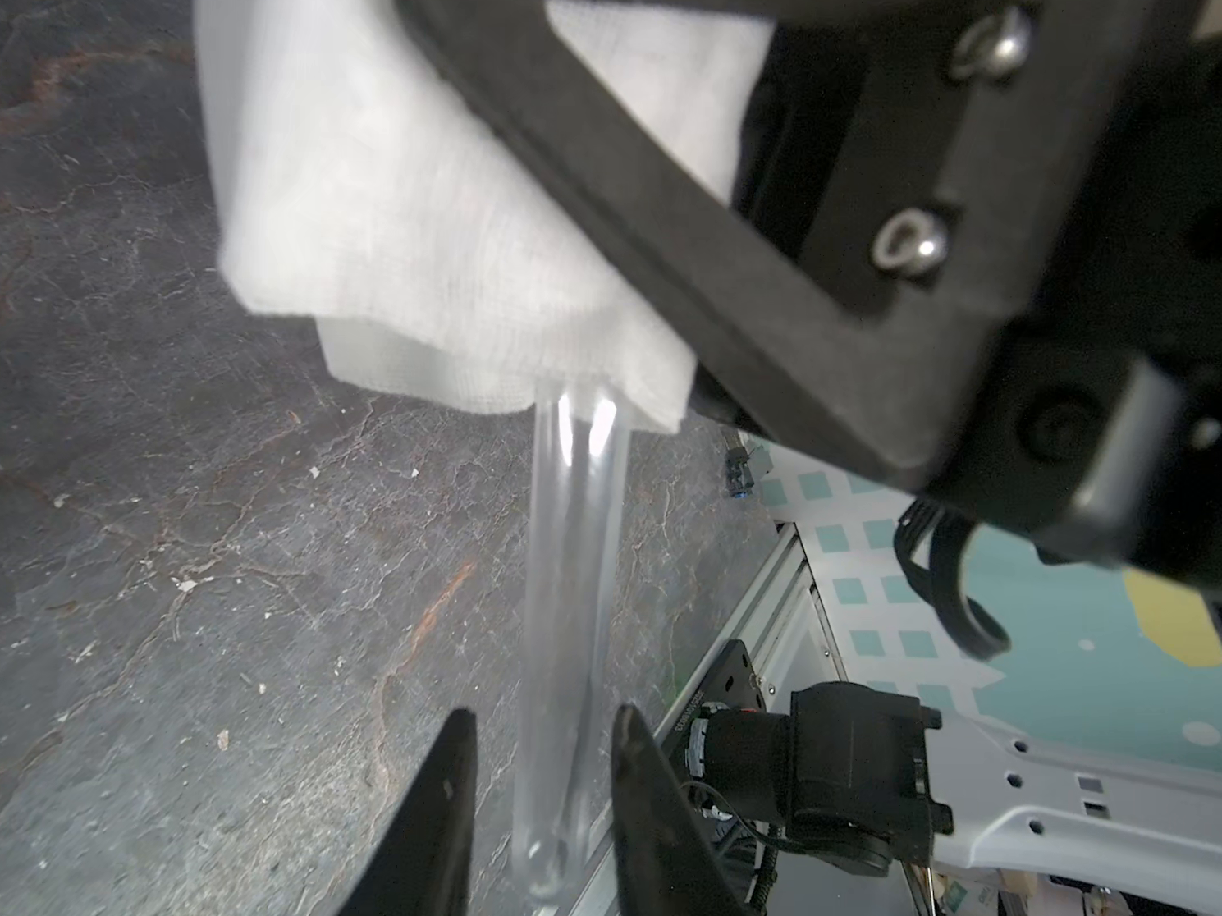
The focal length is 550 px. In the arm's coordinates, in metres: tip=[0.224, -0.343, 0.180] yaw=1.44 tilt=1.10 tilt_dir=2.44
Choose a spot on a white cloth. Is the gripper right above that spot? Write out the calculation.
White cloth: pixel (425, 203)
Spot straight below the gripper: (524, 736)
Error right in the image ≈ -0.050 m
Error up in the image ≈ 0.058 m
Image right, in the arm's axes = (cos(yaw), sin(yaw)) = (cos(1.44), sin(1.44)) = (0.130, 0.991)
Image up, in the arm's axes = (-sin(yaw), cos(yaw)) = (-0.991, 0.130)
Move = error right · image right + error up · image up = -0.050 · (0.130, 0.991) + 0.058 · (-0.991, 0.130) = (-0.064, -0.042) m
Goal = tip + move = (0.224, -0.343) + (-0.064, -0.042) = (0.160, -0.385) m
Length of the move = √((-0.064)² + (-0.042)²) = 0.077 m
Lined up (within 0.02 m)? 0.077 ≥ 0.02, so no
